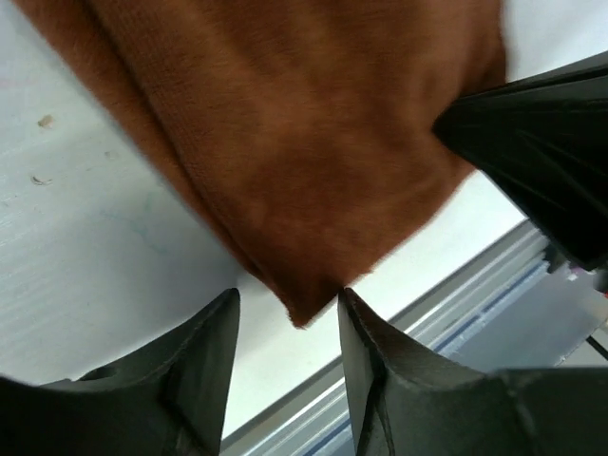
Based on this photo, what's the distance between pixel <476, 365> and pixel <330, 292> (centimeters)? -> The distance from pixel <476, 365> to pixel <330, 292> is 33.1 centimeters.
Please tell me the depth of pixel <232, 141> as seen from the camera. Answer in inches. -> The estimated depth of pixel <232, 141> from the camera is 4.4 inches.
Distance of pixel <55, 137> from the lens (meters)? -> Looking through the camera, pixel <55, 137> is about 0.090 meters away.
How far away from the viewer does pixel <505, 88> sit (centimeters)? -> Relative to the camera, pixel <505, 88> sits at a depth of 13.3 centimeters.
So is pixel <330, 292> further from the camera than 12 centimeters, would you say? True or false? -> true
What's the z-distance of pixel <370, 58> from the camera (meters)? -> The depth of pixel <370, 58> is 0.122 meters.
